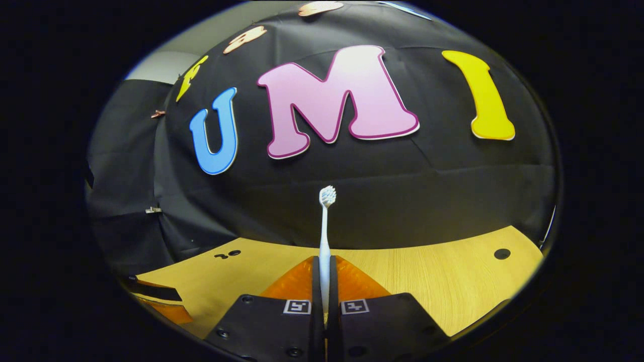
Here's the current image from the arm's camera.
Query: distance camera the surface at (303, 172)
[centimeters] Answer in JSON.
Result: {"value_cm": 38.2}
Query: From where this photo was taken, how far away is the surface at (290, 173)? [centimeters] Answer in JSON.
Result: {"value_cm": 39.5}
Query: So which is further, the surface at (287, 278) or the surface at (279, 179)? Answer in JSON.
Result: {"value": "surface at (279, 179)"}
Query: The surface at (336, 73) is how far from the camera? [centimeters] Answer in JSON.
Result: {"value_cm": 28.0}
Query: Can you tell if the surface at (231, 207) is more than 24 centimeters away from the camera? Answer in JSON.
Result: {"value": true}
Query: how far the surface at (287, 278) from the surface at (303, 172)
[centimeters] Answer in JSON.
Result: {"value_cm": 31.4}
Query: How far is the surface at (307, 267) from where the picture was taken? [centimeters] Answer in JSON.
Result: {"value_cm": 10.5}
